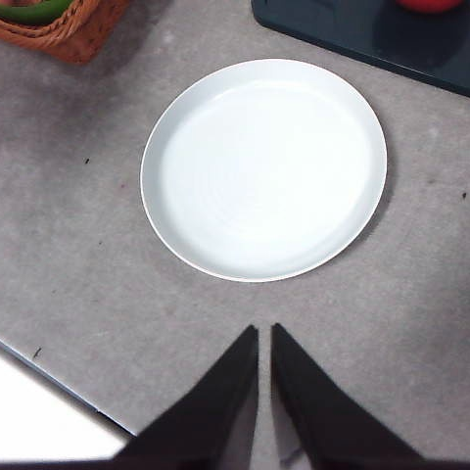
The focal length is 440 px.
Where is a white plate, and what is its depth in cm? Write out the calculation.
Location: (264, 164)
Opposite edges: (141, 170), (385, 170)
Size in pixels = 385 - 141 = 244 px
Real size ≈ 18.5 cm
Depth = focal length * real size / size in pixels = 440 * 18.5 / 244 = 33.4 cm
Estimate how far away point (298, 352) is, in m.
0.103
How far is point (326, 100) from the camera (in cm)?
35.5
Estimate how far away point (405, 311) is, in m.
0.297
